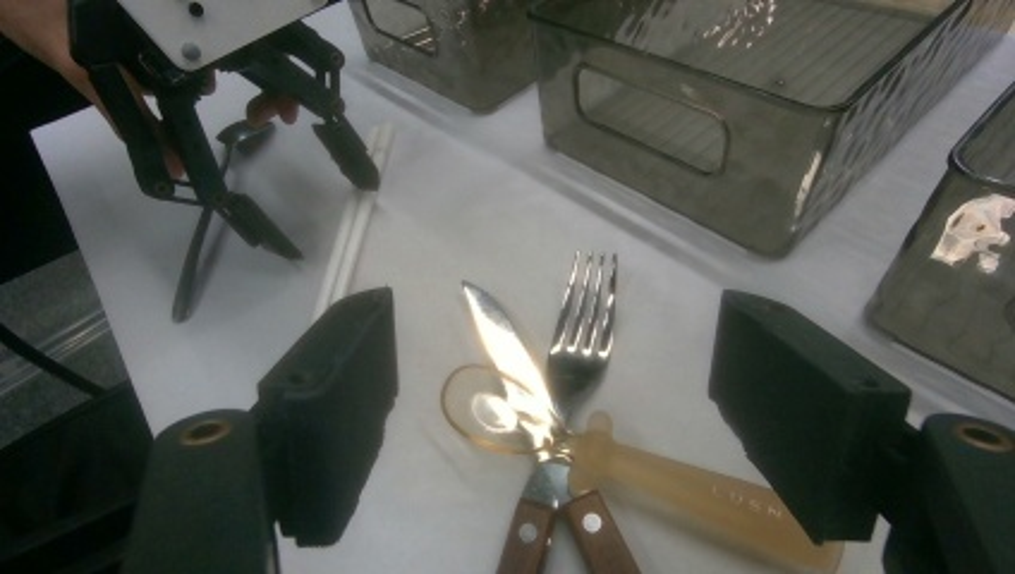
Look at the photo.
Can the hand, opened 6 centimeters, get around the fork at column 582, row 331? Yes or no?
yes
